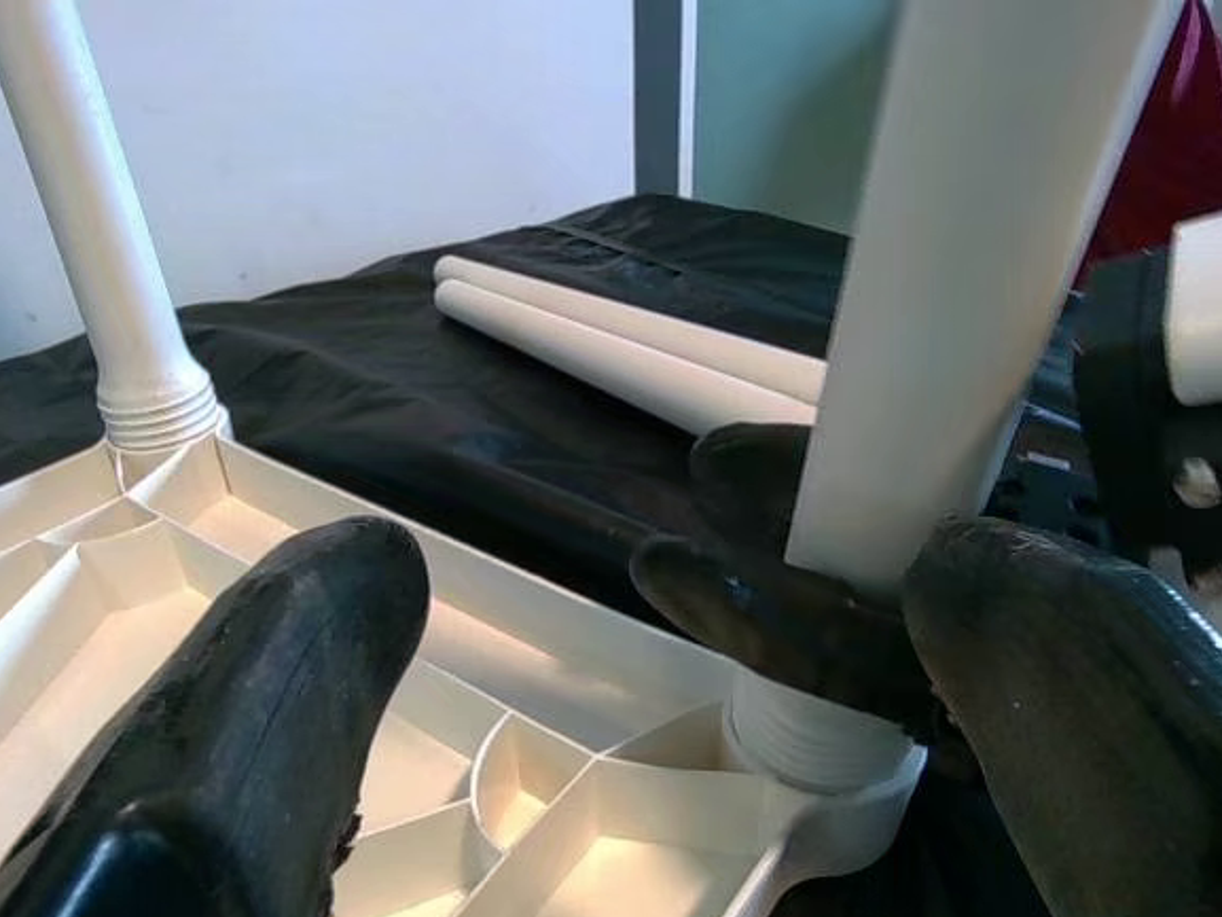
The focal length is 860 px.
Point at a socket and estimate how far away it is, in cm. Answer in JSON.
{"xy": [824, 744], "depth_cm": 19.6}
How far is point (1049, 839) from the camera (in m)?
0.075
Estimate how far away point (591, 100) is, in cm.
82.1
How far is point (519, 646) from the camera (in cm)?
28.6
